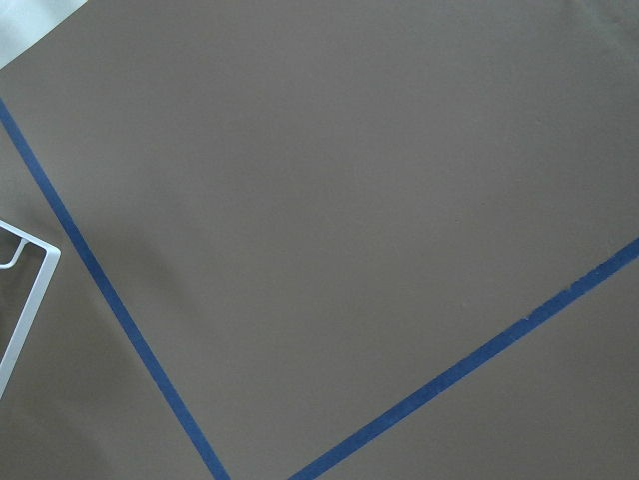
Depth to the surface at (293, 181), please. Reply in plain English. Answer: 33.6 centimetres or so.
How far do you reckon the surface at (428, 391) is from the surface at (286, 304)? Reply in plain English. Answer: The distance is about 11.3 centimetres.
Report the point-to-point distance between the surface at (527, 47) and the surface at (387, 275). Reply in plain English. Answer: 18.4 centimetres or so.
Say the depth of the surface at (286, 304). Reply in plain English. Answer: Depth: 32.9 centimetres.
Report the point-to-point distance between the surface at (293, 181) and the surface at (285, 303). Reply in plain English. Answer: Best guess: 8.8 centimetres.
How far into the scene is the surface at (527, 47), counting from the camera? Reply in plain English. Answer: That's 32.0 centimetres.
What distance is the surface at (152, 383) from the camera at? Reply in plain English. Answer: Roughly 33.8 centimetres from the viewpoint.
